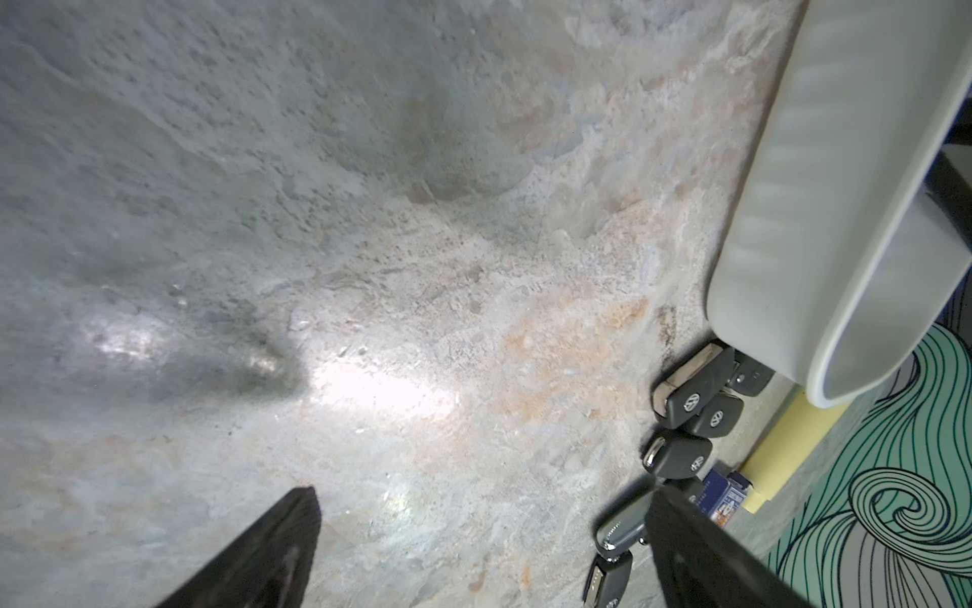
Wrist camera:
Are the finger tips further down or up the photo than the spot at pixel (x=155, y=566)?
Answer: up
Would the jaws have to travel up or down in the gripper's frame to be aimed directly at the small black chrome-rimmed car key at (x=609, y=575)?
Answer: down
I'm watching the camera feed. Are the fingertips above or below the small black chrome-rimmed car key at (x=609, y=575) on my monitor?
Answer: above
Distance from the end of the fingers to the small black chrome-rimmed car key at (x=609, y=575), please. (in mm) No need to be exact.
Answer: 239 millimetres
